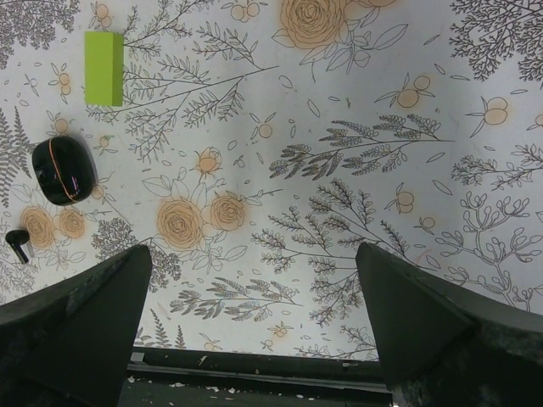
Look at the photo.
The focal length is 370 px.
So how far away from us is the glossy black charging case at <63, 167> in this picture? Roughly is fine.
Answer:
roughly 28 centimetres
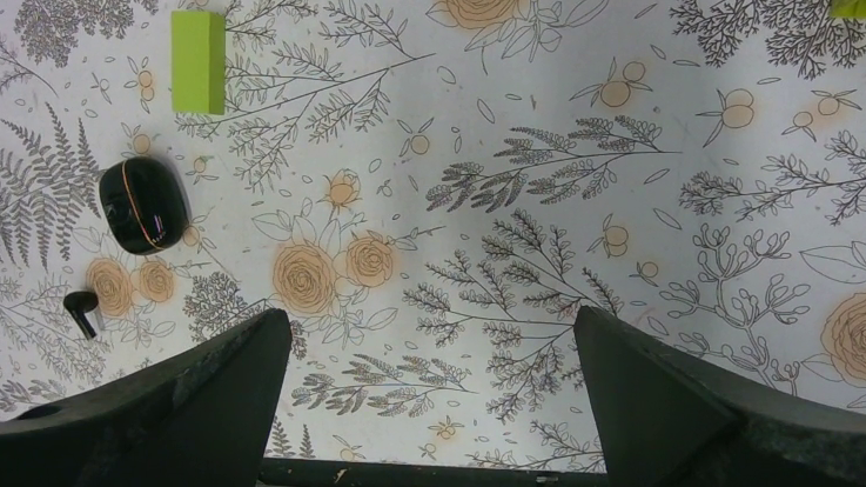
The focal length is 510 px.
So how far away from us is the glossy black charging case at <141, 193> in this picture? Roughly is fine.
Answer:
roughly 27 centimetres
